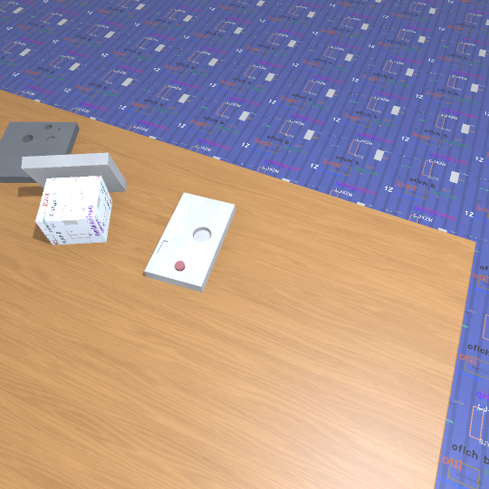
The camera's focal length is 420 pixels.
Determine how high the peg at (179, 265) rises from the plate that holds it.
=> 0.7 cm.
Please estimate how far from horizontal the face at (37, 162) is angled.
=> 18 deg.
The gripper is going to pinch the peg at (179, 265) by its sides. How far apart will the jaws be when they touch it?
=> 1.7 cm.
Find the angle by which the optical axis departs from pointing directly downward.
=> 33 deg.
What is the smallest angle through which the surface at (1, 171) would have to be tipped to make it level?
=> 1 deg.
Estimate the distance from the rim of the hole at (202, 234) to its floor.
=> 1.0 cm.
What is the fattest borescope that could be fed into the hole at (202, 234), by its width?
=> 3.3 cm.
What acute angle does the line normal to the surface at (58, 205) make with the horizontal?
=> 90 deg.
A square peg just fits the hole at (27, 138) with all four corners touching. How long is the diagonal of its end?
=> 2.3 cm.
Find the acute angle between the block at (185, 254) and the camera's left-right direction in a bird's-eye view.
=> 73 deg.
